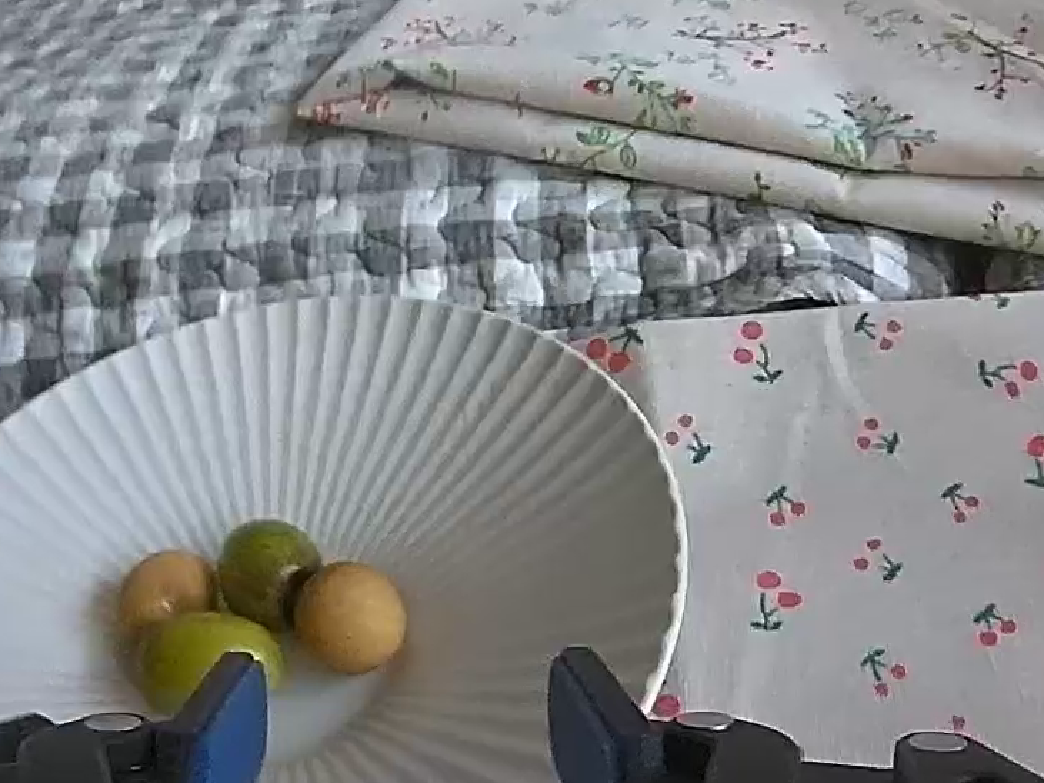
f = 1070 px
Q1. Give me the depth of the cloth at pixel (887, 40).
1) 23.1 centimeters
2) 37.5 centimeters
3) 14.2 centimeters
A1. 2)

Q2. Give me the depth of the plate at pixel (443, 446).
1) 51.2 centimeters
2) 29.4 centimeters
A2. 2)

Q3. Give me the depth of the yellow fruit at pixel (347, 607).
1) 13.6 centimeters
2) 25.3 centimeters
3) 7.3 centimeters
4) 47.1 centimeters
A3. 2)

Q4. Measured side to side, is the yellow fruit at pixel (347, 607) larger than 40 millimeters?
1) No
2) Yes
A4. 1)

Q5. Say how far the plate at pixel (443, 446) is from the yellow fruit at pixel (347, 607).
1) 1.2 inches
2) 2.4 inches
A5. 2)

